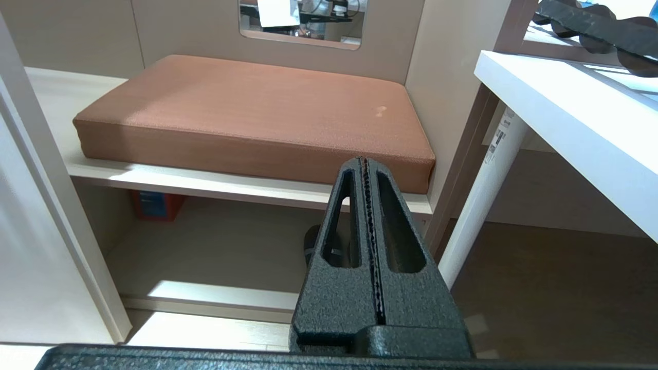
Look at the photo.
Find the depth of the spot at column 301, row 217.
Options: 42.7 inches | 24.1 inches | 75.8 inches | 13.6 inches

42.7 inches

what depth is the spot at column 533, row 275 at
Options: 26.1 inches | 43.4 inches

43.4 inches

Compute the depth of the spot at column 202, row 76 in camera coordinates.
Options: 51.6 inches | 82.9 inches | 133.1 inches | 32.1 inches

32.1 inches

how far between the spot at column 533, row 275 and the spot at column 202, row 76
Options: 196.2 inches | 46.4 inches | 95.5 inches | 22.6 inches

46.4 inches

Kindly provide the distance between the spot at column 616, row 291 and the spot at column 301, row 217.
Options: 14.3 inches | 42.5 inches | 24.6 inches

42.5 inches

